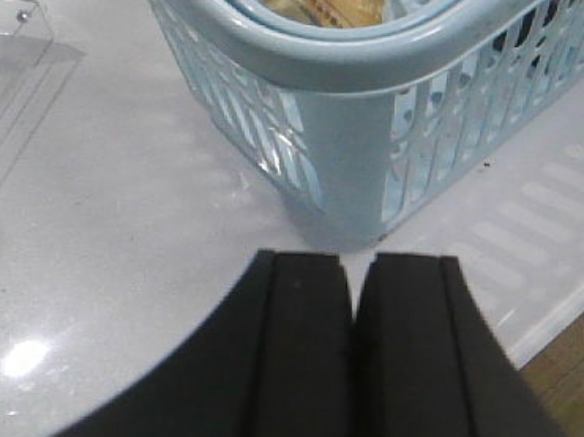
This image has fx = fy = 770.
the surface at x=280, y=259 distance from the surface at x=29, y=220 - 370 mm
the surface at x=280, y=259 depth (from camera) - 114 mm
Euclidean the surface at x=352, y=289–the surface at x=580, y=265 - 120 mm
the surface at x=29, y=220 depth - 454 mm
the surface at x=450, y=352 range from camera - 90 mm
